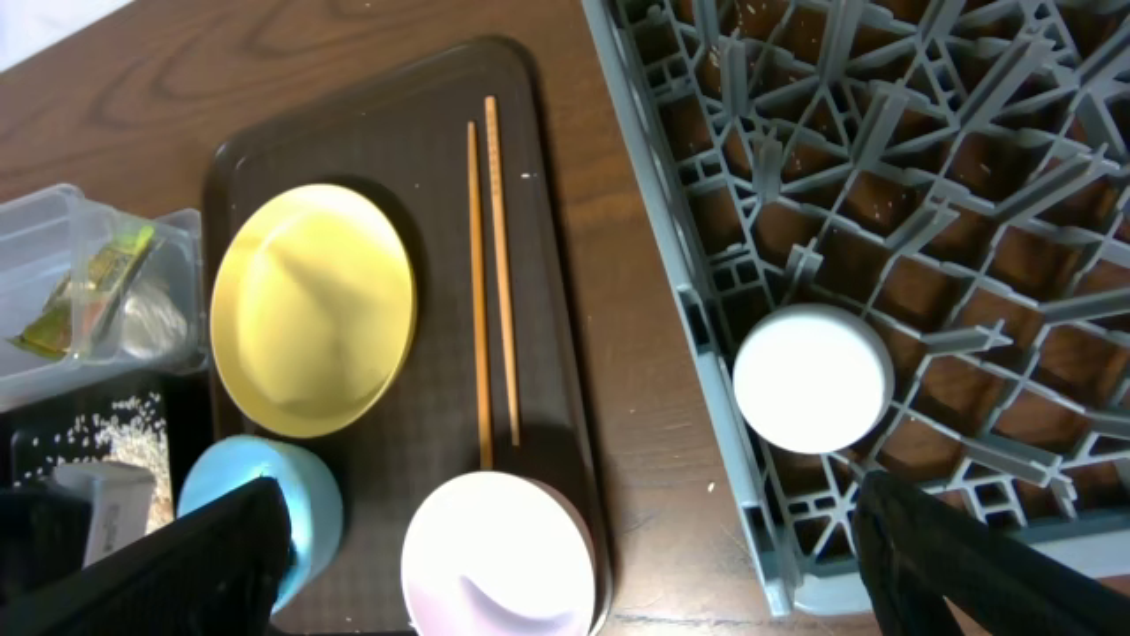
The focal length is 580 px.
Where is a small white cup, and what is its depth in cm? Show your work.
Position in the image: (813, 377)
Edge pixels: (758, 324), (868, 434)
Apparent size = sqrt((868 - 758)**2 + (434 - 324)**2) = 156 px
Actual size ~ 5.9 cm
Distance = focal length * actual size / apparent size = 580 * 5.9 / 156 = 21.9 cm
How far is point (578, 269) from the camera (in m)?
0.372
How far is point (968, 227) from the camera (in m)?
0.294
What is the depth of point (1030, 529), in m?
0.269
